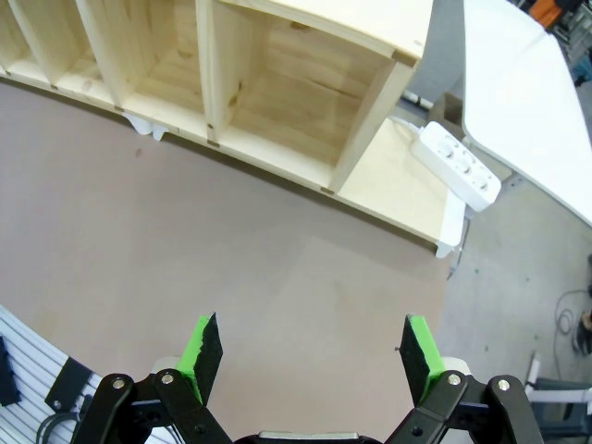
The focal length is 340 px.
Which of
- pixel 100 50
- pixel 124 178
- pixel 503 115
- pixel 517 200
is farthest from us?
pixel 517 200

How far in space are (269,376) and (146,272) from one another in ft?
0.794

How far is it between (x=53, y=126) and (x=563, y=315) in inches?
103.40

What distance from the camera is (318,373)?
46.9 cm

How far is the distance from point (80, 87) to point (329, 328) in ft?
1.997

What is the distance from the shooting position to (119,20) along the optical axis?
1.187ft

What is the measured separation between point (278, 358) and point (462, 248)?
1477 mm

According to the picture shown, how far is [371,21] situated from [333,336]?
1.385 feet

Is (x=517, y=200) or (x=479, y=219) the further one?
(x=517, y=200)

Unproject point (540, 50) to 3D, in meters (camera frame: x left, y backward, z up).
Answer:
(-1.072, -1.027, 0.788)

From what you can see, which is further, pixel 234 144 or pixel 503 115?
pixel 503 115

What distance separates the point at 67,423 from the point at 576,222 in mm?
3068

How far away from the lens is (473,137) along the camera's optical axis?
2.320 ft

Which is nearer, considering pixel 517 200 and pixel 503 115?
pixel 503 115

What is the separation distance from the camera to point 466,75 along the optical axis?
0.793 metres

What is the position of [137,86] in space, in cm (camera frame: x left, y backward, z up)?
(27.6, -49.7, 24.8)

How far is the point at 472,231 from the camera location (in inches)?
66.07

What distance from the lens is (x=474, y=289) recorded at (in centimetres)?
156.0

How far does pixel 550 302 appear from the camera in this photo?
164.8 cm

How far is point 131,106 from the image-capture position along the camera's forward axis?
48.6 cm

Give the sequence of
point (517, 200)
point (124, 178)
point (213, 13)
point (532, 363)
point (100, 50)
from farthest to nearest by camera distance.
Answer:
point (517, 200), point (532, 363), point (124, 178), point (100, 50), point (213, 13)

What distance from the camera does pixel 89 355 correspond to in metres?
0.413

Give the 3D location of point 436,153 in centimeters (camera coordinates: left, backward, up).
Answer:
(-24.2, -53.5, 13.3)
